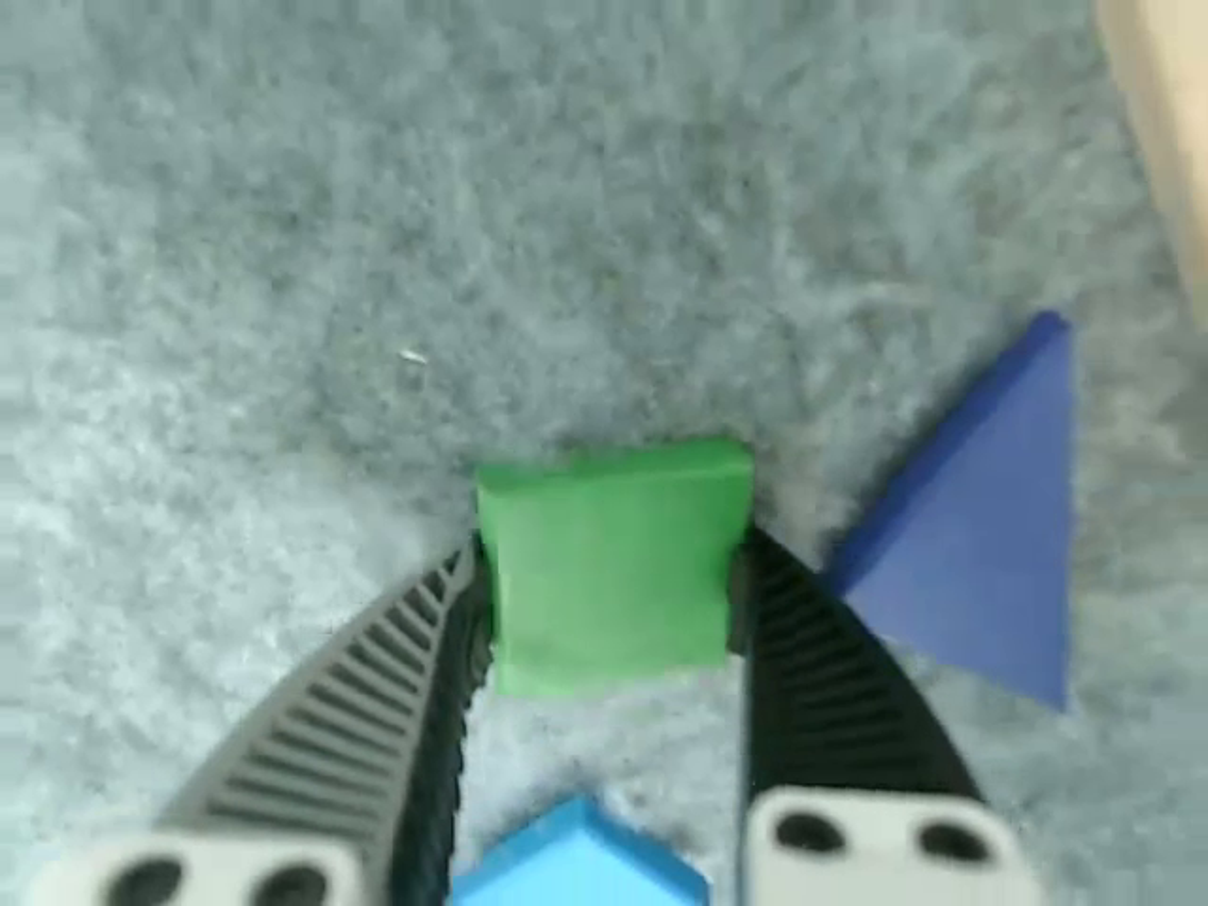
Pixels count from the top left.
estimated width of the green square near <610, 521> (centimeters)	3.4
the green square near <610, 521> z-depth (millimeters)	117
